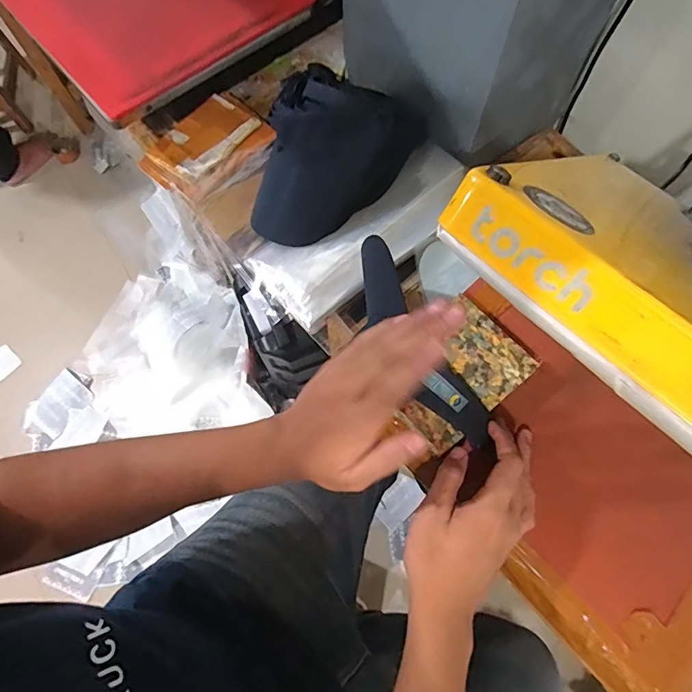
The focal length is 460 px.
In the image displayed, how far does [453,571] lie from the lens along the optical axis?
362 mm

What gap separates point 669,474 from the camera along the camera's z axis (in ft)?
1.484

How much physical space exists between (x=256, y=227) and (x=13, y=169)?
1496 mm

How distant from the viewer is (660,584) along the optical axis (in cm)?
41.4

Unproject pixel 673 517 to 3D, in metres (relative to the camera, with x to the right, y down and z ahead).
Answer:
(0.308, 0.161, 0.435)

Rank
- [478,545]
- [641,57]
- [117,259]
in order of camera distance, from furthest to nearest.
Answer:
[117,259] → [641,57] → [478,545]

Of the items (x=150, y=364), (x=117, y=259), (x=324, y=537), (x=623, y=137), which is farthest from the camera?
(x=117, y=259)

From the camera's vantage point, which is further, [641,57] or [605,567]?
[641,57]

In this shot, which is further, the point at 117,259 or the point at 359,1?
the point at 117,259

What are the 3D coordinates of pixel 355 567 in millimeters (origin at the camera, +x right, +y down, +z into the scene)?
(11, 276, 574)

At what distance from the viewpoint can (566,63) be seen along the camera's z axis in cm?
65.6

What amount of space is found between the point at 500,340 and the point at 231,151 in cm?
52.4

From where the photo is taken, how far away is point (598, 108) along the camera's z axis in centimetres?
71.2

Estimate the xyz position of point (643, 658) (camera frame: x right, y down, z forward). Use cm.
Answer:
(25.5, 26.7, 39.5)

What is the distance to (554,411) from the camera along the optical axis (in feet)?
1.560

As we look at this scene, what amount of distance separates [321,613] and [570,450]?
0.312 m

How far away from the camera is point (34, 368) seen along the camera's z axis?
4.814 ft

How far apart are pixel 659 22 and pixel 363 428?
2.222 feet

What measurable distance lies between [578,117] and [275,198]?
1.645 feet

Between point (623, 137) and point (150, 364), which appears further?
point (150, 364)

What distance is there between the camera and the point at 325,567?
531 mm

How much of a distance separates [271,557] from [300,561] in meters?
0.032

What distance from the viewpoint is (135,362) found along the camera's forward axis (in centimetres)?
141.4
